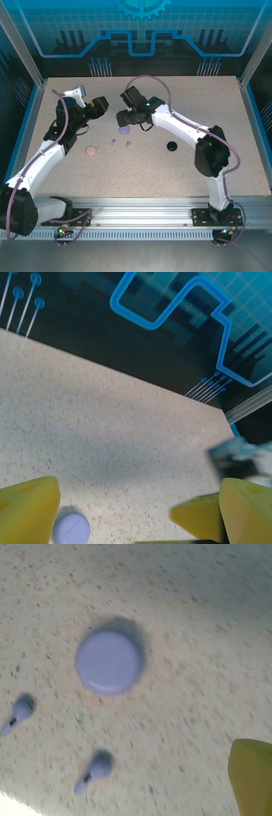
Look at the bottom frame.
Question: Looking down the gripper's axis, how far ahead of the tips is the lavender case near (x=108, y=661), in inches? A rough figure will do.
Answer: 5

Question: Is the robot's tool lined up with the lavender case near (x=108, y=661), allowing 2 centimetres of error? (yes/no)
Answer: No.

